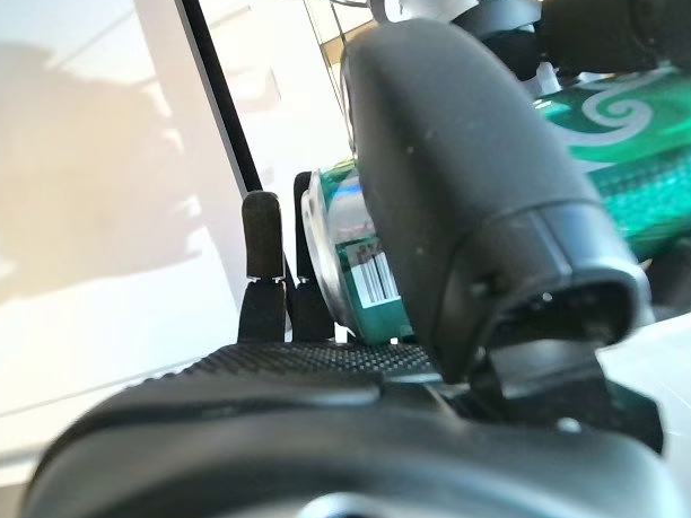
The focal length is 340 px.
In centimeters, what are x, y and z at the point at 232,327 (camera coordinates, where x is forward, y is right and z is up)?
(29.6, -9.7, -5.9)

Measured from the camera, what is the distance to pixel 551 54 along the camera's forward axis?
0.497 feet

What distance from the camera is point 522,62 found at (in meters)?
0.159

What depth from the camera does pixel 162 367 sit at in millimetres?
308

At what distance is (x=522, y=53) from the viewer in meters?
0.158

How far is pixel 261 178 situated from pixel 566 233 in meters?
0.250

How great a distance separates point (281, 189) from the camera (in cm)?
26.7

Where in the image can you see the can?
(358, 272)

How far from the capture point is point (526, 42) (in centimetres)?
15.8

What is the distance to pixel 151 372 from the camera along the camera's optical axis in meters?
0.310

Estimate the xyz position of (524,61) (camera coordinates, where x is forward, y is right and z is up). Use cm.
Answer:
(15.8, 8.3, 9.2)

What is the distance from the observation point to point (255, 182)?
28.1 cm
